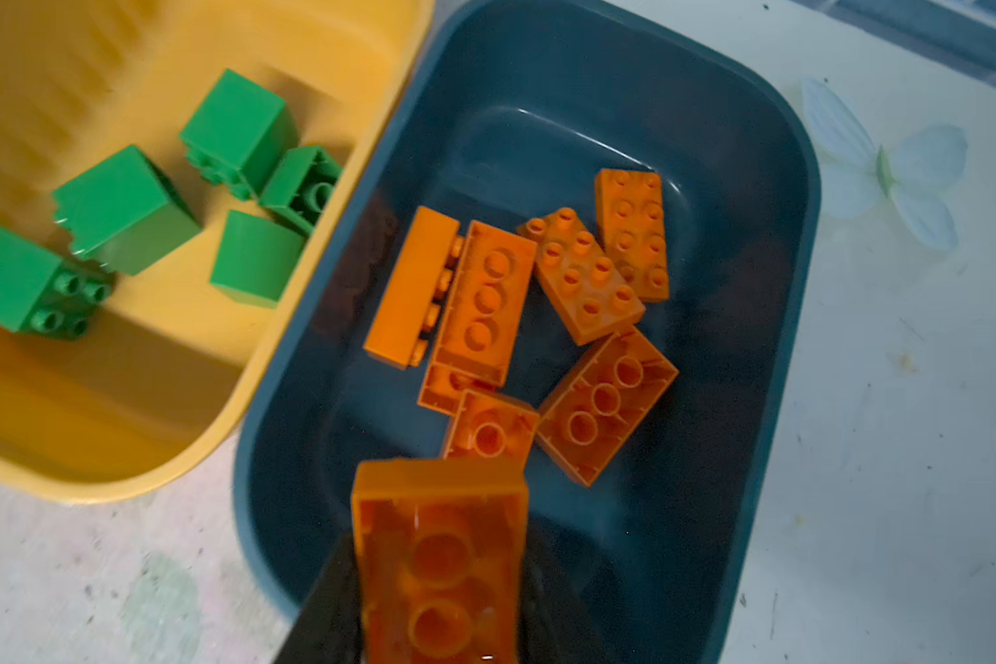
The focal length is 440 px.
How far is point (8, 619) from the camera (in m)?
0.18
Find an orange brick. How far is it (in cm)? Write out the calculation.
Pixel: (438, 533)
Opposite edges: (357, 564), (522, 564)
Span in pixels = 522 - 357 = 165 px
Real span ~ 2.9 cm
Distance = focal length * real span / span in pixels = 440 * 2.9 / 165 = 7.7 cm
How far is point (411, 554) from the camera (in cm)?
7.5
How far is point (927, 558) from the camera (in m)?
0.21
